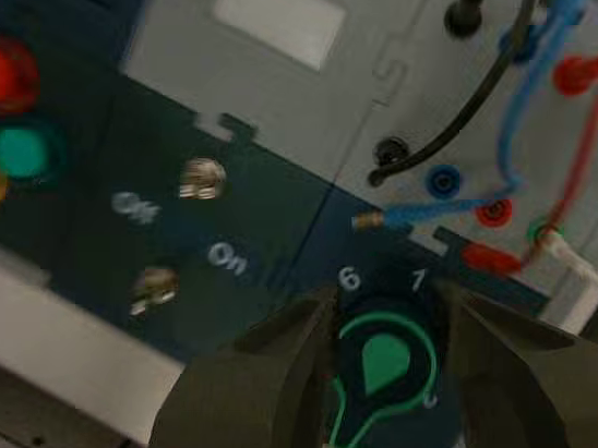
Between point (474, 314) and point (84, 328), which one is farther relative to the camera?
point (84, 328)

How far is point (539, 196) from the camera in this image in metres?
0.17

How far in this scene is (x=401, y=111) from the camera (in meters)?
0.18

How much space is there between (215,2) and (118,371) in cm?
26.2

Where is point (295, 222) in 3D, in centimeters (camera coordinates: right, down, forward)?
(-0.1, 0.0, 19.6)

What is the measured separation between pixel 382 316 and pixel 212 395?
10.8 centimetres

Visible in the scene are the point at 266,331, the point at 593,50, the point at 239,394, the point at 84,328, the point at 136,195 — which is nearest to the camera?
the point at 239,394

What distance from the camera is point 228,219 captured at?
20.3 cm

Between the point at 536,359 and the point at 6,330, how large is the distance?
0.38 m

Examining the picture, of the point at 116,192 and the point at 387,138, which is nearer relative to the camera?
the point at 387,138

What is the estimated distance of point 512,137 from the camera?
168 millimetres

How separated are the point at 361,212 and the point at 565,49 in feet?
0.32

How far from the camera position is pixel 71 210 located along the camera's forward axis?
22.0cm

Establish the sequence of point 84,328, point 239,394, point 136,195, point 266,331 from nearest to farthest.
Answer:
point 239,394 → point 266,331 → point 136,195 → point 84,328

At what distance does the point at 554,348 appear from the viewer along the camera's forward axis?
8.2cm

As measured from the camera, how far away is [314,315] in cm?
10.9

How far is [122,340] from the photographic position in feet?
1.10

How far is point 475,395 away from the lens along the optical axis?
4.25 inches

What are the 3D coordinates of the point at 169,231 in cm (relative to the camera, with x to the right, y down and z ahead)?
(-5.5, 0.3, 21.1)

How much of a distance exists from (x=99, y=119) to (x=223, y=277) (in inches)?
3.36

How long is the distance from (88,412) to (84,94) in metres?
0.25

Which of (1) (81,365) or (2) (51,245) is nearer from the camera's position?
(2) (51,245)

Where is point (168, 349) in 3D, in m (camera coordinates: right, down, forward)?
(-0.059, 0.058, 0.224)
